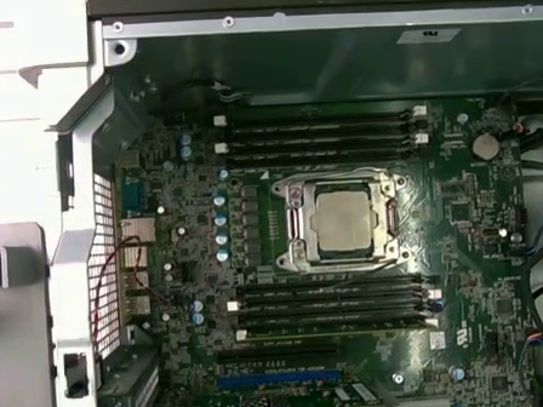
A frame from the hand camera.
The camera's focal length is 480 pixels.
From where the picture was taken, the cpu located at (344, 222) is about 14.2 in away.
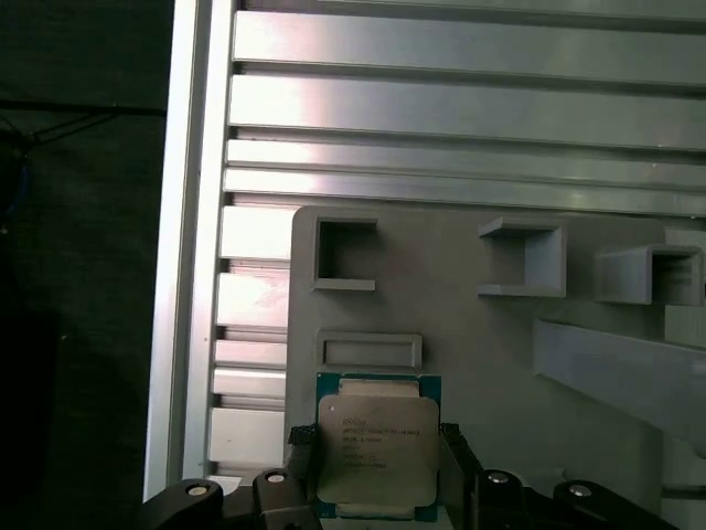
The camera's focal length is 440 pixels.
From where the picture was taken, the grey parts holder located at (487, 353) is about 9.9 in away.
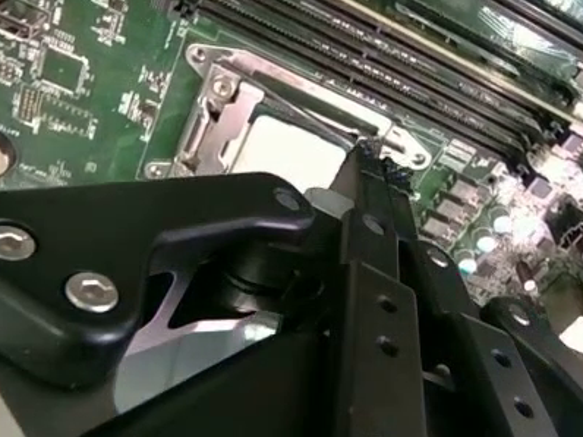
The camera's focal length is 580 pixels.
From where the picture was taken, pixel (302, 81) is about 8.6 in away.
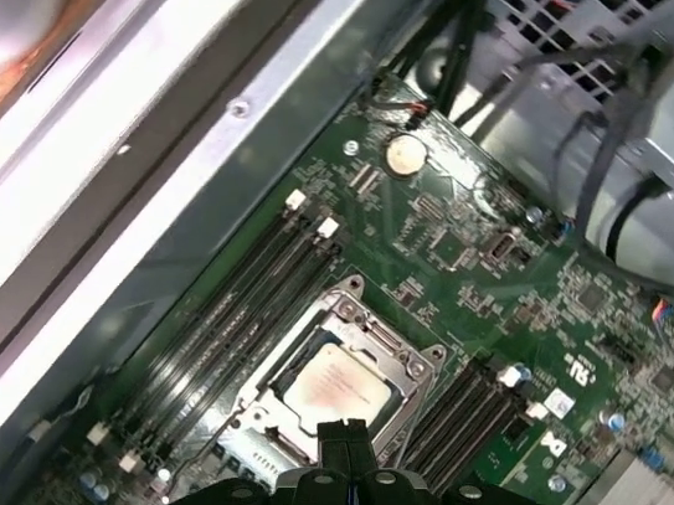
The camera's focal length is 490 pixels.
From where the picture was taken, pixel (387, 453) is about 10.0 in away.
